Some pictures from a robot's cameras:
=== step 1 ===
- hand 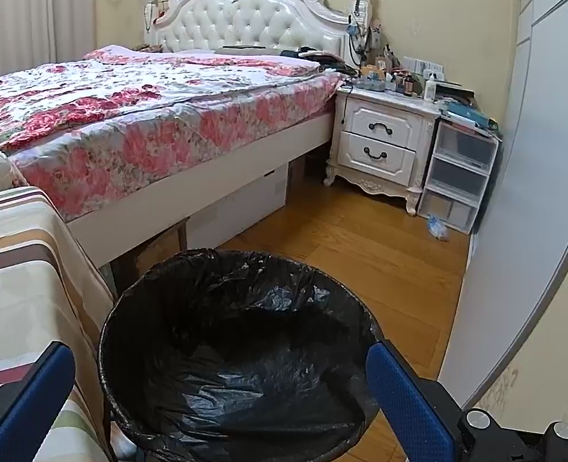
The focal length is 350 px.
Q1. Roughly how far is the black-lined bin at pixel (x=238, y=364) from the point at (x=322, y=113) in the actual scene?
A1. 1.49 m.

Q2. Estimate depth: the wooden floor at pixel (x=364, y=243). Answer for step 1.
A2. 1.51 m.

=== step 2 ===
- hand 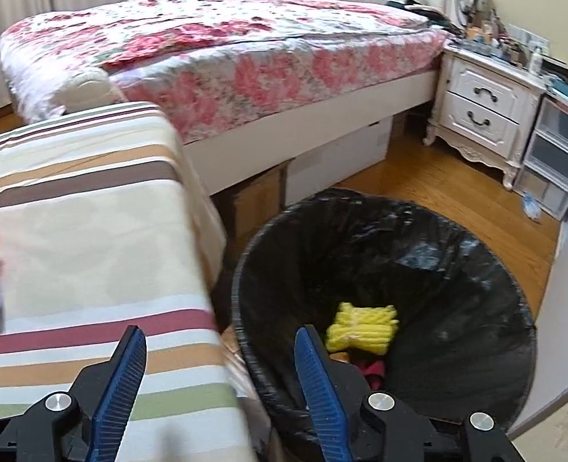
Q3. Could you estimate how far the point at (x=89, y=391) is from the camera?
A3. 0.07 m.

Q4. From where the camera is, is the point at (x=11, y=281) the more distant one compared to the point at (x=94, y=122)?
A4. No.

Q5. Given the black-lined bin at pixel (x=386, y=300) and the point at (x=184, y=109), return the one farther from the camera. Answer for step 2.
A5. The point at (x=184, y=109).

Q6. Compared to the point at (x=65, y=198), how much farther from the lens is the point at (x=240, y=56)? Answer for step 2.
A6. 0.50 m.

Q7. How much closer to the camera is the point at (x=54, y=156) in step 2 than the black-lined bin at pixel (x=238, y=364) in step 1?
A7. 0.13 m.

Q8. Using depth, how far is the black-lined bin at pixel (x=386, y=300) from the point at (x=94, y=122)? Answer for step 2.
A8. 0.37 m.

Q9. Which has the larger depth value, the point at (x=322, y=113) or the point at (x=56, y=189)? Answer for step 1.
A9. The point at (x=322, y=113).

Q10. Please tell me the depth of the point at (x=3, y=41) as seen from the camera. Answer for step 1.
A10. 1.84 m.

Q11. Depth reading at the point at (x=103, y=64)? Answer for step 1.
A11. 1.90 m.

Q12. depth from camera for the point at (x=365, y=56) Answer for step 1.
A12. 1.88 m.

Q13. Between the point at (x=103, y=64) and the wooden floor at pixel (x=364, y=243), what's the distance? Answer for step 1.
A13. 1.91 m.

